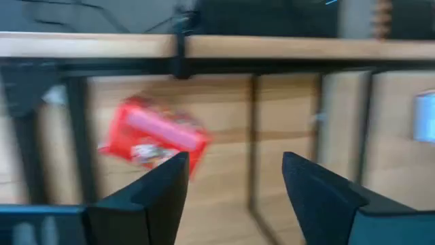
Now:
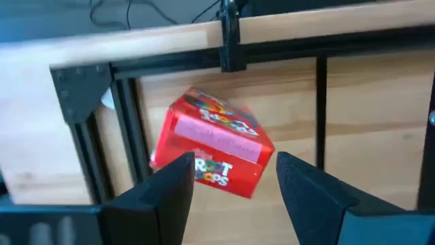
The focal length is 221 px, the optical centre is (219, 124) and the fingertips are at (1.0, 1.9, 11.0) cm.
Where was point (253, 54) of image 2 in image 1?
[200, 66]
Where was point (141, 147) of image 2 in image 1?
[85, 140]
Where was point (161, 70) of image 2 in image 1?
[111, 73]
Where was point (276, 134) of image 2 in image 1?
[217, 137]
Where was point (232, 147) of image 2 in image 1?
[176, 137]
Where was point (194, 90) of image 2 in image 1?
[143, 94]
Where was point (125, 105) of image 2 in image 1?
[72, 101]
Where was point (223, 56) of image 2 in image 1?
[174, 66]
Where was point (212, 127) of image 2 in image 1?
[160, 121]
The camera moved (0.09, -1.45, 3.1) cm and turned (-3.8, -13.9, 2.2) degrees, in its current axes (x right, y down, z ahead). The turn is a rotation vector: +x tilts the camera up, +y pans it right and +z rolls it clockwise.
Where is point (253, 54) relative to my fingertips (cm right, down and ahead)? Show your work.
Same point in image 1: (200, 66)
Lens distortion: small
With the camera's turn undone = (200, 66) rotated by (3.8, 13.9, -2.2) degrees = (252, 49)
Disparity in y = 49 - 54 = -5 px, too small to triangulate
Depth by eye: about 22.1 cm
Right of the camera = (x - centre x) * depth / focal length = (253 - 219) * 22.1 / 221 = 3.4 cm
Down from the camera = (y - centre y) * depth / focal length = (54 - 124) * 22.1 / 221 = -7.0 cm
Offset = (right, down, depth) - fingertips = (3.4, -7.0, 22.1) - (1.0, 1.9, 11.0) = (2.4, -8.9, 11.1) cm
Would the fingertips close on that exact spot? no
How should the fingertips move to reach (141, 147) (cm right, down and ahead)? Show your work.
Same point in image 1: (85, 140)
Lens distortion: small, but there's too little parallax to triangulate reliably
Depth by eye: about 25.2 cm
Right of the camera = (x - centre x) * depth / focal length = (141 - 219) * 25.2 / 221 = -8.9 cm
Down from the camera = (y - centre y) * depth / focal length = (147 - 124) * 25.2 / 221 = 2.6 cm
Offset = (right, down, depth) - fingertips = (-8.9, 2.6, 25.2) - (1.0, 1.9, 11.0) = (-9.9, 0.7, 14.2) cm
Would the fingertips close on that exact spot? no
